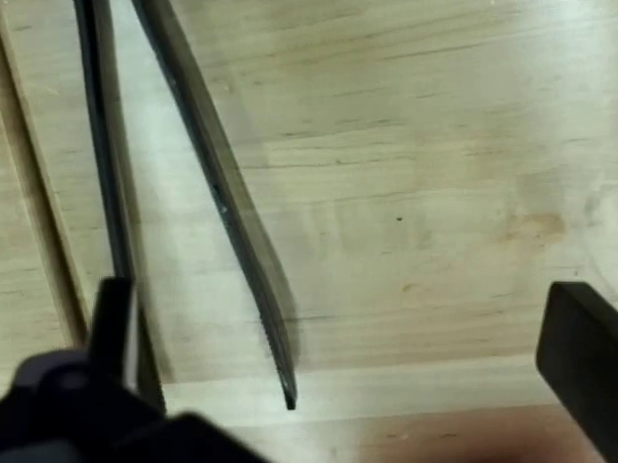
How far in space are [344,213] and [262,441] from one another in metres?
0.120

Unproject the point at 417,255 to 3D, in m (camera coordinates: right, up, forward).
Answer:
(0.042, -0.010, 0.305)

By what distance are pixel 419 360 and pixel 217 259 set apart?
0.097 meters

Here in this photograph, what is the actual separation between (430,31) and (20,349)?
0.220 meters

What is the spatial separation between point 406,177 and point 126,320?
0.579 ft

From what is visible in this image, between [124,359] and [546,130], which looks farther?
[546,130]

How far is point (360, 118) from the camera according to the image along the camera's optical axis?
0.282m

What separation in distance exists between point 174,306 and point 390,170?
0.107m

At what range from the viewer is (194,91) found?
27.7 cm

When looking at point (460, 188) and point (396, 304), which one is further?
point (396, 304)

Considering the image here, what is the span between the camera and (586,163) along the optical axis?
11.41 inches

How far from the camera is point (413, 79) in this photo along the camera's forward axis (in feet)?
0.907

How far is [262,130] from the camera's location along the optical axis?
0.930ft

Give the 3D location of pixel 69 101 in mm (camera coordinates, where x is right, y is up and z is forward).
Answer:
(-93, 51, 279)

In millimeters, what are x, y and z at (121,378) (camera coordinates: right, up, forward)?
(-31, -24, 120)

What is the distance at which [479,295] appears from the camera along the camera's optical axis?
0.313 m

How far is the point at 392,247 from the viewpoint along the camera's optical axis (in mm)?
303

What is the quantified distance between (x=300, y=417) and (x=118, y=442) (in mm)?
254

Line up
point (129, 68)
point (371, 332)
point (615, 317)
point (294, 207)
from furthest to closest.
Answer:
point (371, 332) → point (294, 207) → point (129, 68) → point (615, 317)

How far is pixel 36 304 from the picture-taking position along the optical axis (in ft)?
1.032

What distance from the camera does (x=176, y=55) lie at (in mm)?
271

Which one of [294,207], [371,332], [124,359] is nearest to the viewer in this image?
[124,359]
